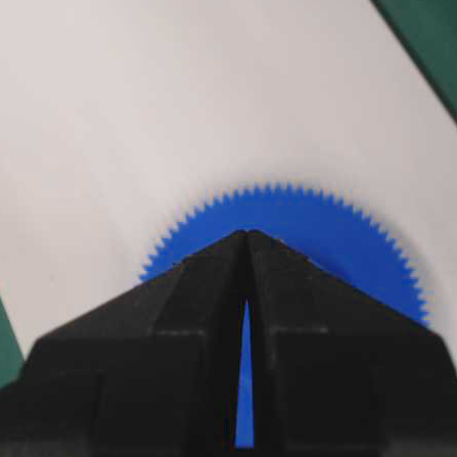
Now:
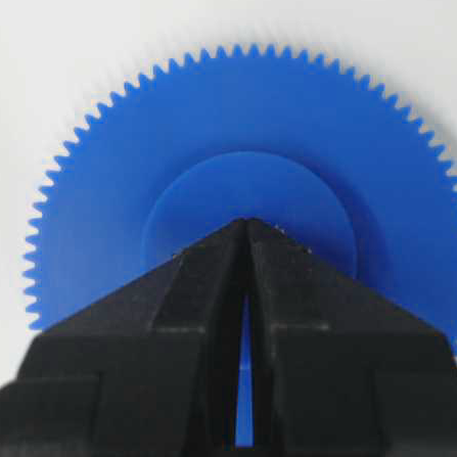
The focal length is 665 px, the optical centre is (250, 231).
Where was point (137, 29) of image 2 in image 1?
[140, 76]
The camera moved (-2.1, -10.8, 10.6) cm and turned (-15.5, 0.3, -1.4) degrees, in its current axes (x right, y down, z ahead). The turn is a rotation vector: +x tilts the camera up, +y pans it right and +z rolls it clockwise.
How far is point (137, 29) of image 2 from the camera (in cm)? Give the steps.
Same point in image 1: (140, 76)
Lens distortion: small
Corrected for the turn = (140, 76) rotated by (15.5, -0.3, 1.4) degrees = (131, -135)
Shift in y = -135 − 29 = -164 px
Pixels from centre = -135 − 231 = -366 px
Depth = (focal length × move down − pixels from centre × move ahead) / shift = (665 × (-10.8) − (-366) × 10.6) / (-164) = (-7182 − (-3879.6)) / (-164) = -3302.4 / (-164) = 20.1 cm
